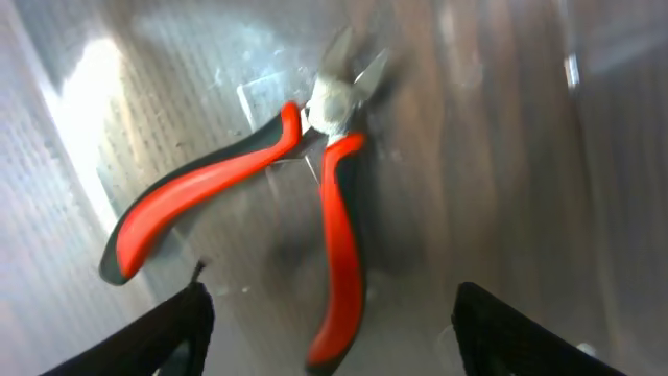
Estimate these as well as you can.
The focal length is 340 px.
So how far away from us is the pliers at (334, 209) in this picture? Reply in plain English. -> The pliers at (334, 209) sits about 0.108 meters away.
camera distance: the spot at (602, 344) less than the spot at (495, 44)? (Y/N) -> N
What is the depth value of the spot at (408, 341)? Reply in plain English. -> About 0.130 meters from the camera.
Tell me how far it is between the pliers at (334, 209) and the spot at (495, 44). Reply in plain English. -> Just about 0.074 meters.
